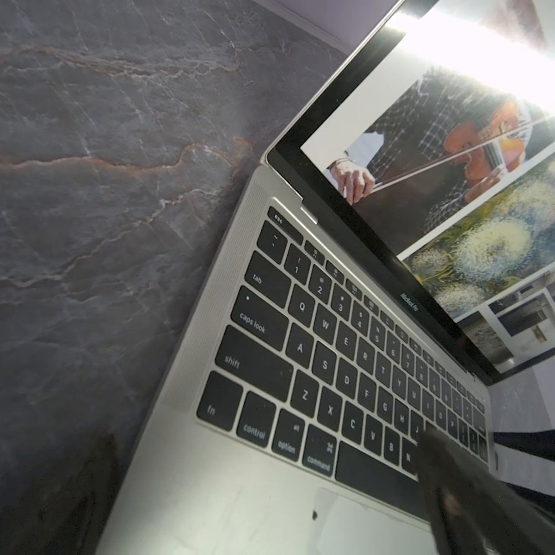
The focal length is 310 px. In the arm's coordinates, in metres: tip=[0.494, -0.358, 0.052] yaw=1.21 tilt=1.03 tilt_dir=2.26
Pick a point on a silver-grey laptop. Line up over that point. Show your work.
Silver-grey laptop: pixel (323, 359)
Where the gripper would land: (211, 442)
Error right in the picture ≈ 0.065 m
Error up in the picture ≈ 0.032 m
Picture right, in the arm's axes = (cos(yaw), sin(yaw)) = (cos(1.21), sin(1.21)) = (0.353, 0.936)
Picture up, in the arm's axes = (-sin(yaw), cos(yaw)) = (-0.936, 0.353)
Move = error right × picture right + error up × picture up = 0.065 × (0.353, 0.936) + 0.032 × (-0.936, 0.353) = (-0.007, 0.072) m
Goal = tip + move = (0.494, -0.358) + (-0.007, 0.072) = (0.487, -0.286) m
Length of the move = √((-0.007)² + 0.072²) = 0.072 m
Lined up before moving (within 0.02 m)? 0.072 ≥ 0.02, so no
